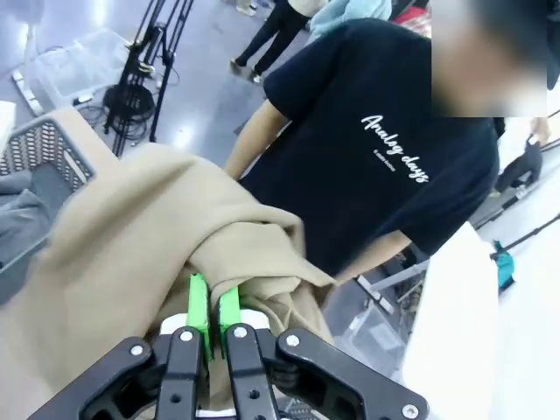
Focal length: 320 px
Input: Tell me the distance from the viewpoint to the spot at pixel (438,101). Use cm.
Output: Around 44.5 centimetres
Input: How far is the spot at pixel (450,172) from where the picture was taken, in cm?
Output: Around 49.9 centimetres
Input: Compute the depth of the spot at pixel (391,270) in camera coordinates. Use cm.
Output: Around 235.4 centimetres
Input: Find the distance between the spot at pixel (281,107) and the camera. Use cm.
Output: Around 59.3 centimetres
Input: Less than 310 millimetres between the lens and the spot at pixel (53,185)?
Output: No
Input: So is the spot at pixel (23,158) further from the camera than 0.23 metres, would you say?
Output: Yes
